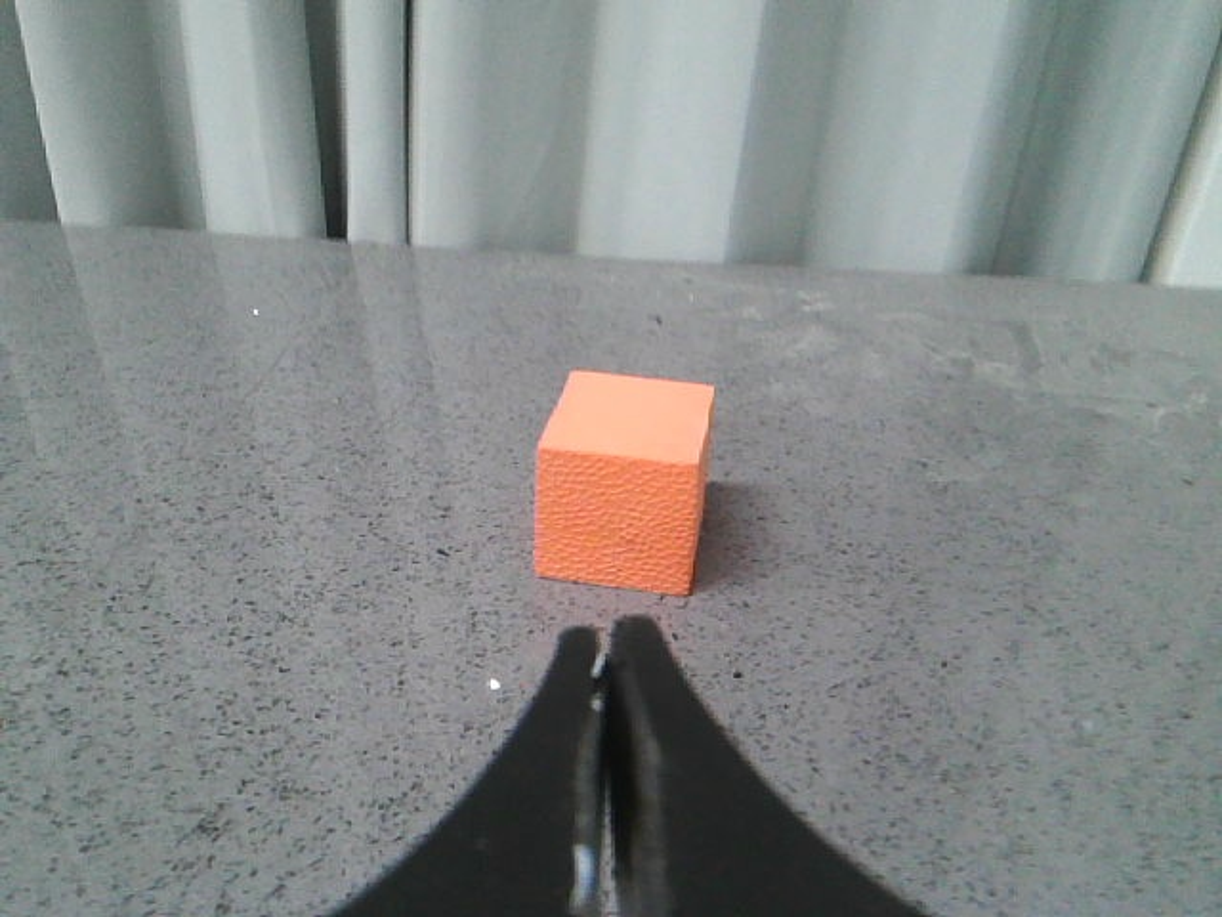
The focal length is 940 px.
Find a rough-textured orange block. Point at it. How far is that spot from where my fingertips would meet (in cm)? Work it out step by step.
Where the fingertips would meet: pixel (628, 694), depth: about 11.7 cm
Rough-textured orange block: pixel (621, 472), depth: about 33.3 cm
Ahead = object depth - fingertip depth = 33.3 - 11.7 = 21.6 cm
Right of the fingertips: about 0.3 cm
Down from the fingertips: about -1.9 cm
Distance = sqrt(ahead^2 + right^2 + down^2) = sqrt(21.6^2 + 0.3^2 + (-1.9)^2) = 21.7 cm
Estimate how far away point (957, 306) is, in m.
0.623
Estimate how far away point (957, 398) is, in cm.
50.9
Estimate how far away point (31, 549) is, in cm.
36.6
